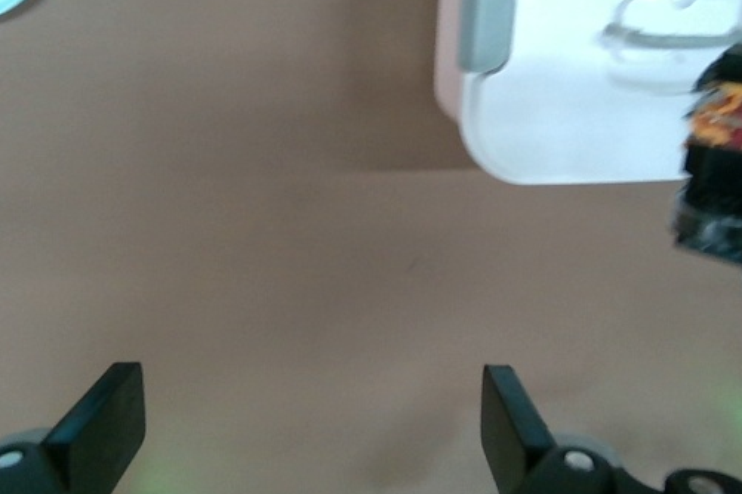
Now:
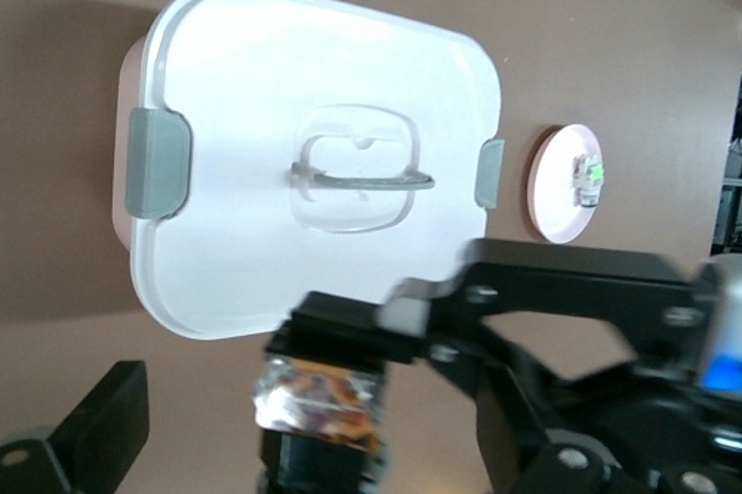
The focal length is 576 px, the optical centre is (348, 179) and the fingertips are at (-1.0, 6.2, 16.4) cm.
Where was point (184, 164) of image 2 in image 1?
[508, 25]
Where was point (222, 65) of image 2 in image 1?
out of view
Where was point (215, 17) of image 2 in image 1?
out of view
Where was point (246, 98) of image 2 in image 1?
out of view
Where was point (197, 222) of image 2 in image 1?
[517, 78]
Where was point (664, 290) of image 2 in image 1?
out of view
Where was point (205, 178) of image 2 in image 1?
[524, 39]
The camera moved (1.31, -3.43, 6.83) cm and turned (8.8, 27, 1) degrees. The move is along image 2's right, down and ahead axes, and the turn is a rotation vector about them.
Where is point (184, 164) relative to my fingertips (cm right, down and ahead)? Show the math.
Match in image 1: (508, 25)
Lens distortion: small
With the camera's turn undone = (508, 25) rotated by (-8.8, -27, -1) degrees = (228, 120)
Shift in x = 228 - 184 = 44 px
Pixels from centre = 228 - 348 = -120 px
Depth = (focal length * move right - pixels from centre * move ahead) / shift = (576 * 1.31 - (-120) * 6.83) / 44 = (754.56 - (-819.6)) / 44 = 1574.16 / 44 = 35.8 cm
Right of the camera = (x - centre x) * depth / focal length = (184 - 348) * 35.8 / 576 = -10.2 cm
Down from the camera = (y - centre y) * depth / focal length = (164 - 179) * 35.8 / 576 = -0.9 cm
Offset = (right, down, depth) - fingertips = (-10.2, -0.9, 35.8) - (-1.0, 6.2, 16.4) = (-9.2, -7.1, 19.4) cm
Between the fingers? no
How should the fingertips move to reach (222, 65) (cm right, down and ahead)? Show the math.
Match in image 1: out of view, so can't triangulate
Depth by eye: about 36.0 cm
Right of the camera = (x - centre x) * depth / focal length = (222 - 348) * 36.0 / 576 = -7.9 cm
Down from the camera = (y - centre y) * depth / focal length = (65 - 179) * 36.0 / 576 = -7.1 cm
Offset = (right, down, depth) - fingertips = (-7.9, -7.1, 36.0) - (-1.0, 6.2, 16.4) = (-6.9, -13.3, 19.6) cm
Between the fingers? no
